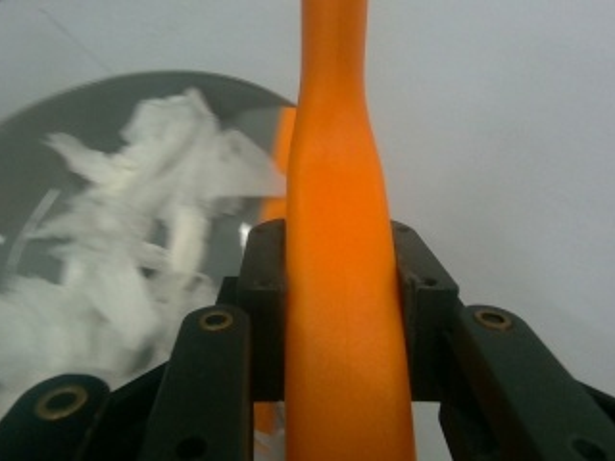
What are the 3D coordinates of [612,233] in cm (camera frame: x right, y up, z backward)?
(11.4, -0.1, -16.0)

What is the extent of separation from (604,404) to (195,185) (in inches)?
6.50

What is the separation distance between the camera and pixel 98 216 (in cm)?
18.8

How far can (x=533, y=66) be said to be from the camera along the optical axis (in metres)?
0.207

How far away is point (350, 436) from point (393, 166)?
140mm

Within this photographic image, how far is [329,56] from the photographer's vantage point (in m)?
0.105

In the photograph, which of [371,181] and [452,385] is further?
[371,181]

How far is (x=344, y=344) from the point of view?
0.075 metres

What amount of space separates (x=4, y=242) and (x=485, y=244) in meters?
0.212

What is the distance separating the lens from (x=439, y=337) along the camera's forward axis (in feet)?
0.256

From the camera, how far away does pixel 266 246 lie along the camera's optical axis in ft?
0.306

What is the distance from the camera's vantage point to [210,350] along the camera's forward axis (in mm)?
63

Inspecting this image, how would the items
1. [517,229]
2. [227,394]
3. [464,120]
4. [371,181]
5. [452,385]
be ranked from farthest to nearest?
[464,120] > [517,229] > [371,181] > [452,385] > [227,394]

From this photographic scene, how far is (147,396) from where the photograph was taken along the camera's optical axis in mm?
65

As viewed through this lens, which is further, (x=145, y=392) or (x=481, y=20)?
(x=481, y=20)

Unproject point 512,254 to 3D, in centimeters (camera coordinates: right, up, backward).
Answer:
(7.8, -0.9, -16.2)

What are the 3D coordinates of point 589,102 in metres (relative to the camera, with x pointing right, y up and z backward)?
(0.127, 0.058, -0.192)

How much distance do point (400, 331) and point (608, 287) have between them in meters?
0.114

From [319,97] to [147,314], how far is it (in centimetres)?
10.9

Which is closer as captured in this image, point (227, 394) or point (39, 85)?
point (227, 394)

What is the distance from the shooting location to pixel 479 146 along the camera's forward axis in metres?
0.189

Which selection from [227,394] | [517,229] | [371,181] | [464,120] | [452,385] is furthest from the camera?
[464,120]

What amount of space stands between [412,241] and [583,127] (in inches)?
5.54
